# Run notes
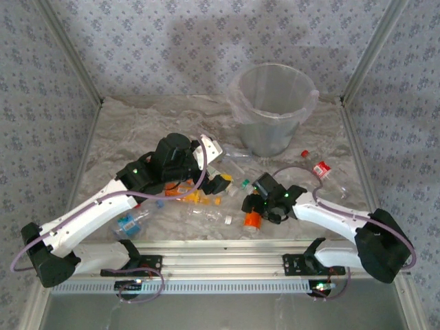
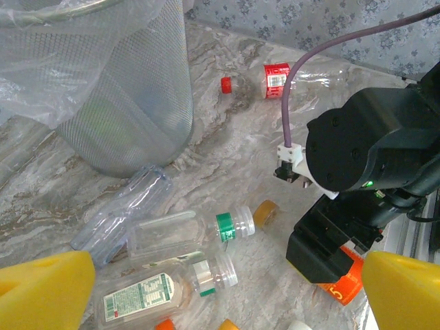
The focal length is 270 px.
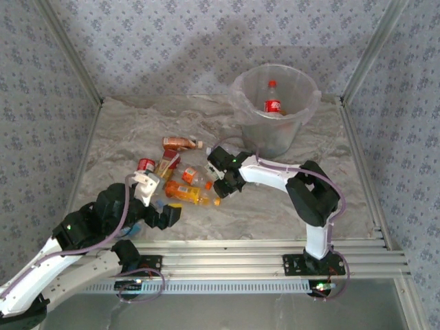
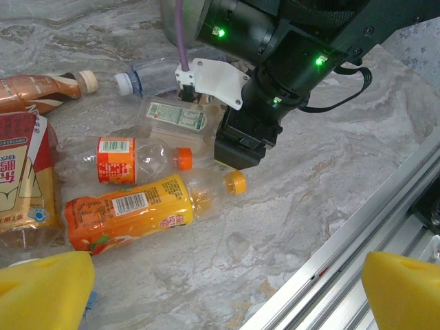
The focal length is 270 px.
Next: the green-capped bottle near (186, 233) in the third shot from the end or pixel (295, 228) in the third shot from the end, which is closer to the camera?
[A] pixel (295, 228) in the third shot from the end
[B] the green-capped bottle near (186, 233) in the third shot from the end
A
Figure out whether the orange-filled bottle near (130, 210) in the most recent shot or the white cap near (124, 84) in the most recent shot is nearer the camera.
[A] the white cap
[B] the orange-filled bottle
B
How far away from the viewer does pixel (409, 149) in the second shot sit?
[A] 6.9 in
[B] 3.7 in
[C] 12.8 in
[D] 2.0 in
A
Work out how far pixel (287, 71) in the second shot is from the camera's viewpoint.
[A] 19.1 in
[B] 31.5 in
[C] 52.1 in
A
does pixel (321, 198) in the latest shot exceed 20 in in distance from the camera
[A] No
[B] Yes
A
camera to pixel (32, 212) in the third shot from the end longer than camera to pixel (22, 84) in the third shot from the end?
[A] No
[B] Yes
B
